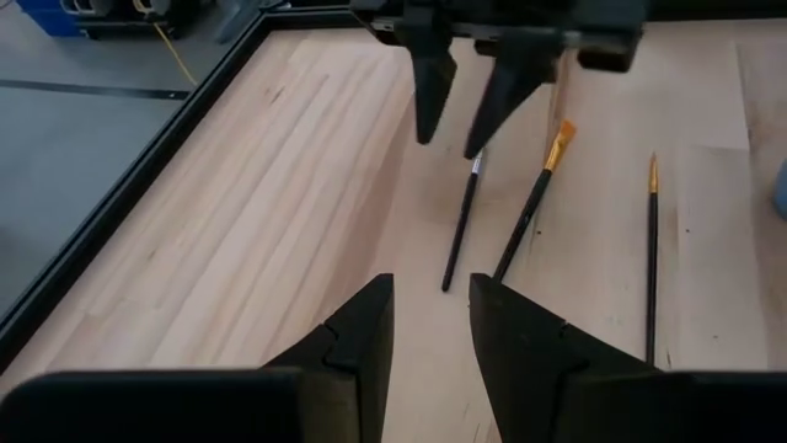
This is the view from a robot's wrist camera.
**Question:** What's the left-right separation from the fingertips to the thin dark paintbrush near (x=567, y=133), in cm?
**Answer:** Right by 13.2 centimetres

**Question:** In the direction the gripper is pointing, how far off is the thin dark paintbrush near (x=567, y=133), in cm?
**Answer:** 24.3 centimetres

